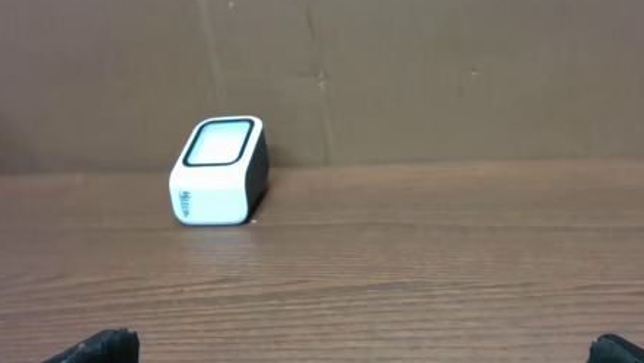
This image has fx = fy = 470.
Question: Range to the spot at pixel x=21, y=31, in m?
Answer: 0.694 m

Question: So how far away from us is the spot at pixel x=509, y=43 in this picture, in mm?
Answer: 530 mm

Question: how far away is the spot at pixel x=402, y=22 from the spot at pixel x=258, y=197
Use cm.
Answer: 27.3 cm

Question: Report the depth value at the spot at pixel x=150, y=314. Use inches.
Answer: 16.4 in

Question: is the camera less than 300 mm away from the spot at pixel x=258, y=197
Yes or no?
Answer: no

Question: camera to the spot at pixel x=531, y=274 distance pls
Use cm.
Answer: 38.2 cm

